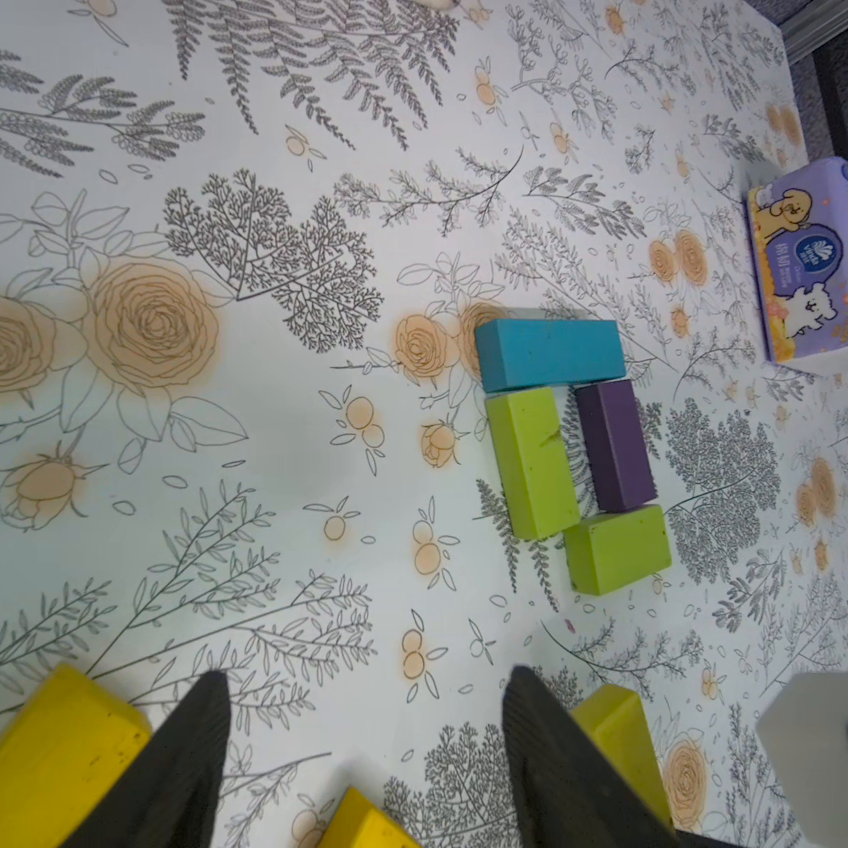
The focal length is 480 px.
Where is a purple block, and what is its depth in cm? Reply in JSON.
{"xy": [609, 416], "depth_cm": 23.8}
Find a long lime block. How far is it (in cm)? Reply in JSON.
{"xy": [524, 416], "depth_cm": 20.8}
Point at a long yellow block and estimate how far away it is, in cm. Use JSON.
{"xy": [77, 734], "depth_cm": 11.6}
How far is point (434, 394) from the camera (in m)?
0.20
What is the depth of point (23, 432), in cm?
13.2
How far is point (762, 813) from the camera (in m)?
0.28
